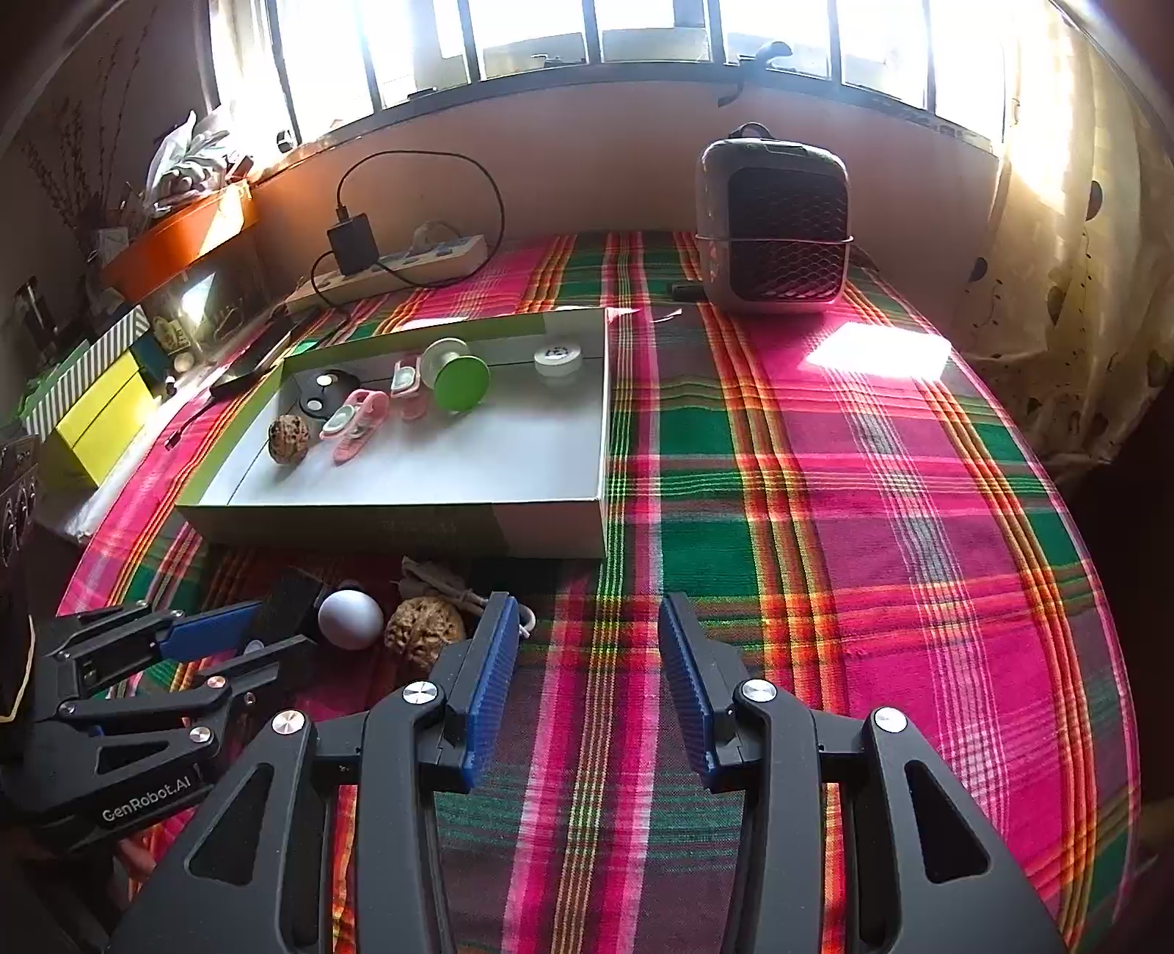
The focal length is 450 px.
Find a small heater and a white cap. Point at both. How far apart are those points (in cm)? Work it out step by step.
Small heater: pixel (772, 203), depth ≈ 23.3 cm
White cap: pixel (556, 359), depth ≈ 24.1 cm
Offset in the image plane ≈ 18.0 cm
Depth offset = 24.1 - 23.3 = 0.8 cm
Total distance = √(offset in the image plane² + depth offset²) = √(18.0² + 0.8²) = 18.0 cm
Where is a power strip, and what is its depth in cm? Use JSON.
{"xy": [450, 260], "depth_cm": 40.8}
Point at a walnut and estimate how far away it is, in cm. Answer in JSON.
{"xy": [422, 624], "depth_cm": 13.9}
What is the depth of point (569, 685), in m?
0.144
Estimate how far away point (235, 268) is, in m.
0.450
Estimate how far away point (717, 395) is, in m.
0.240
